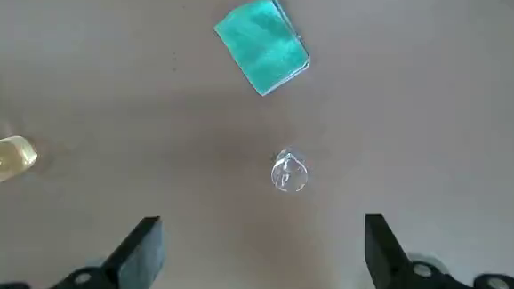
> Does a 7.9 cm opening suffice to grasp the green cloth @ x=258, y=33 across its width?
Nope.
